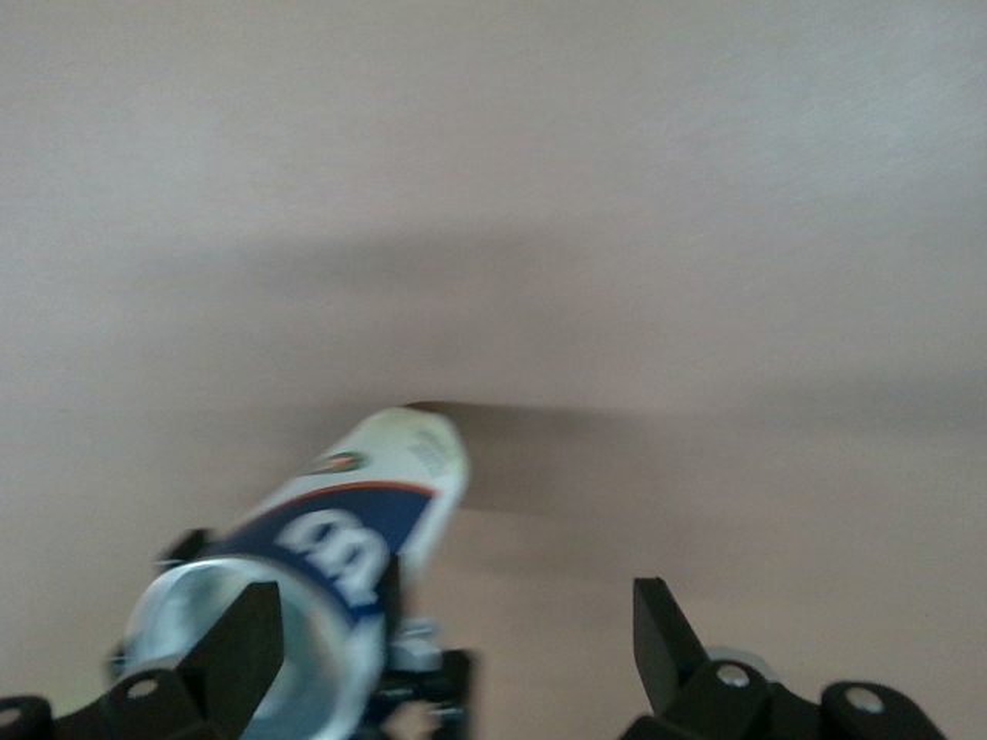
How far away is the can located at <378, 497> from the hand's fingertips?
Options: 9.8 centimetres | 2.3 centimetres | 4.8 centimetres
9.8 centimetres
